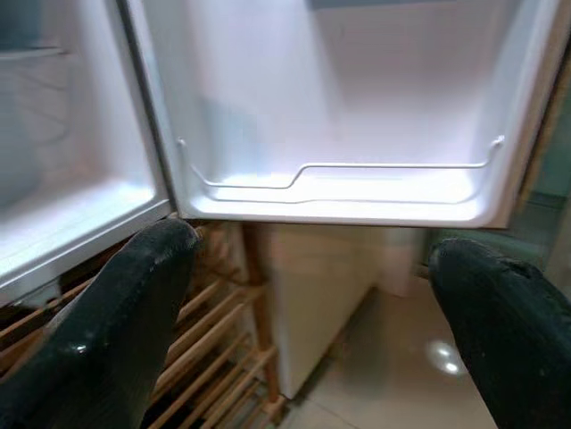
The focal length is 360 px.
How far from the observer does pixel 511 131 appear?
292 mm

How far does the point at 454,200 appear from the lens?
1.084 ft

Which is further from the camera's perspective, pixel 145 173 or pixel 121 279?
pixel 145 173

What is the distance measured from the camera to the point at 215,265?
0.57 m

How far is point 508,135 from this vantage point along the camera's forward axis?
0.29m

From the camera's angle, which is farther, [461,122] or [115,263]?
[461,122]

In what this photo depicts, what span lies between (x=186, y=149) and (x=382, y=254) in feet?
2.31

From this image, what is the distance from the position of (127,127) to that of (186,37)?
5.38 inches

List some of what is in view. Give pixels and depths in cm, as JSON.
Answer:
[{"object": "bottom door shelf", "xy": [338, 192], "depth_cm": 37.5}]

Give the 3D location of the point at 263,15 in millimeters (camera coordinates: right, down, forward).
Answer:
(-20, -175, 322)

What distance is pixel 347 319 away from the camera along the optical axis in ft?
2.91

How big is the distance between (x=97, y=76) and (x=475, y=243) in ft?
1.42

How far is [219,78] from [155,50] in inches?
2.45

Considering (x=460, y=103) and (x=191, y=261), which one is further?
(x=460, y=103)

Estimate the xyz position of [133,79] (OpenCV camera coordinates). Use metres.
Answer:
(-0.159, -0.136, 0.373)

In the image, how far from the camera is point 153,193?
1.421ft

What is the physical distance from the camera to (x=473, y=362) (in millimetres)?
81

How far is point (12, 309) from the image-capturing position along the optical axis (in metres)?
0.34
